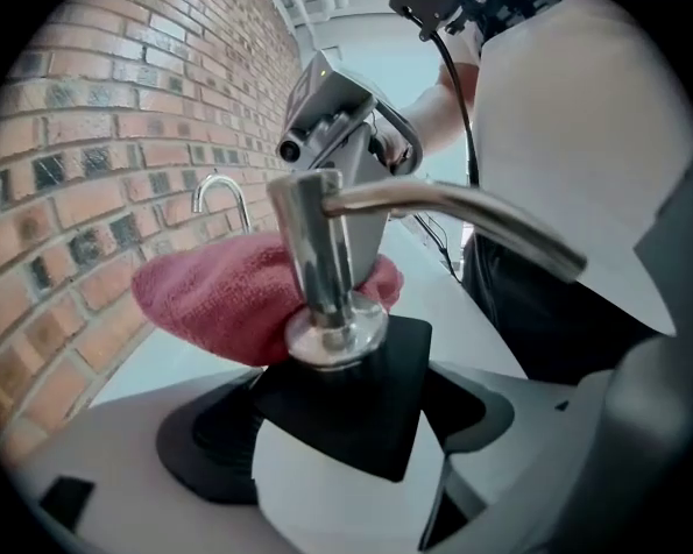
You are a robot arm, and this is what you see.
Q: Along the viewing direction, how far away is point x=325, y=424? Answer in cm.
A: 7.0 cm
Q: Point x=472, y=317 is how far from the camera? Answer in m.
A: 0.230 m
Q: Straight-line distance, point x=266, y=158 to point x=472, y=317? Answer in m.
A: 0.863 m
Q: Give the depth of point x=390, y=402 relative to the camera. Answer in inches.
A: 3.0 in
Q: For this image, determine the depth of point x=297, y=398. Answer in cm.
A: 8.2 cm
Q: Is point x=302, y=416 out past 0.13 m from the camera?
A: No
